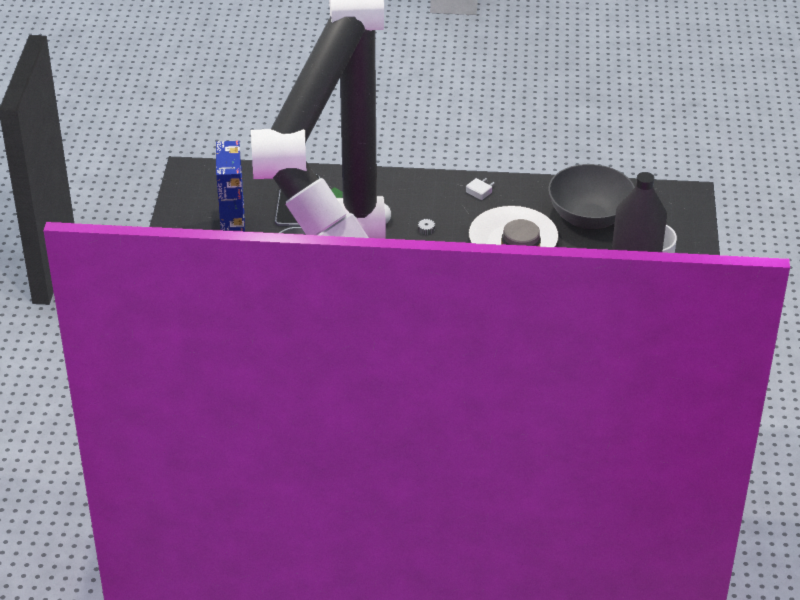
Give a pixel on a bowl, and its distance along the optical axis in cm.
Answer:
(589,194), 352.9 cm

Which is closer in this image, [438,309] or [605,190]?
[438,309]

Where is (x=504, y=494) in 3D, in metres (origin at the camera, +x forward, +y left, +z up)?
(3.018, -0.173, -0.322)

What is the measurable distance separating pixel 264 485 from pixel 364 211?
505 millimetres

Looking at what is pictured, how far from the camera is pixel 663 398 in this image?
2845mm

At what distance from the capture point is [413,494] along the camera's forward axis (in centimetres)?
303.5

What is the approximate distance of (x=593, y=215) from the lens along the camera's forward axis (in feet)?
11.462

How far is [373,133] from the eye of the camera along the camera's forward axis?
3.075 meters

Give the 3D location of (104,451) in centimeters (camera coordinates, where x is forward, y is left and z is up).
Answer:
(302.0, 49.0, -25.1)

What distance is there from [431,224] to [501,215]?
5.38 inches

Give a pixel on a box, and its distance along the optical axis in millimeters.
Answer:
(230, 186), 3312 millimeters

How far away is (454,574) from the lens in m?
3.163

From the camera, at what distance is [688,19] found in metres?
5.729

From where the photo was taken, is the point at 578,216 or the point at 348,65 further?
the point at 578,216

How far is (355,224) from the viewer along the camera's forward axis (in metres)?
2.902

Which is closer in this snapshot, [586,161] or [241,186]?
[241,186]

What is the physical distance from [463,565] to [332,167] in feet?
2.926

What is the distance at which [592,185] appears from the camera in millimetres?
3530

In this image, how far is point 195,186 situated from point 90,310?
79.4 centimetres
